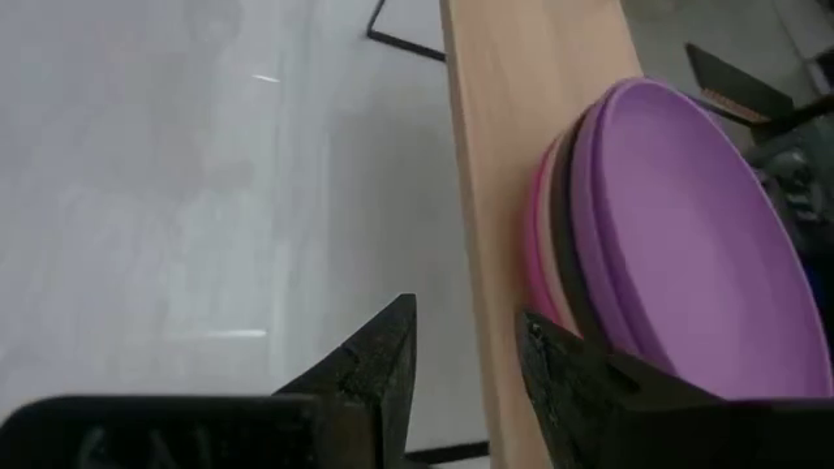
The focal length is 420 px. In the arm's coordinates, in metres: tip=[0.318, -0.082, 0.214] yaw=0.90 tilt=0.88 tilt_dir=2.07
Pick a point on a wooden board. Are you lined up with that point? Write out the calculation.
Wooden board: pixel (523, 155)
Going straight down, the gripper lands at: (294, 383)
Gap right in the image ≈ 0.092 m
Gap up in the image ≈ 0.123 m
Image right, in the arm's axes = (cos(yaw), sin(yaw)) = (cos(0.90), sin(0.90)) = (0.622, 0.783)
Image up, in the arm's axes = (-sin(yaw), cos(yaw)) = (-0.783, 0.622)
Move = gap right × image right + gap up × image up = 0.092 × (0.622, 0.783) + 0.123 × (-0.783, 0.622) = (-0.039, 0.149) m
New position = tip + move = (0.318, -0.082) + (-0.039, 0.149) = (0.279, 0.067) m
Distance to move = √((-0.039)² + 0.149²) = 0.154 m
Lined up (within 0.02 m)? 0.154 ≥ 0.02, so no
